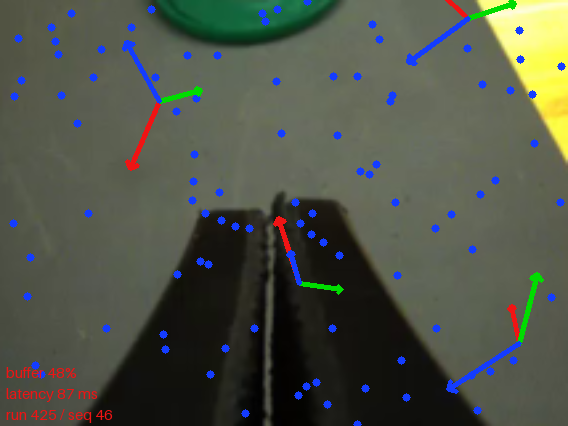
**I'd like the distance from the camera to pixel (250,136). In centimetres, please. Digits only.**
36.7

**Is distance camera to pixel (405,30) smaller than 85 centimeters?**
Yes.

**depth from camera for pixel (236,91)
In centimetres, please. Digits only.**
38.5

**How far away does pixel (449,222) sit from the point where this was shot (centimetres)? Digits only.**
33.8

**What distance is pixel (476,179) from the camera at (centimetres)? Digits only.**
35.1

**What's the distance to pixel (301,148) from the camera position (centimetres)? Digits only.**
36.2

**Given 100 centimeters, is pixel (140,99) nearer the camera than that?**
Yes.

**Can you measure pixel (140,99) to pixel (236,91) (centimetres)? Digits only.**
3.2

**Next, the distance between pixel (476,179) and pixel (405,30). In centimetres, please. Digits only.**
7.4

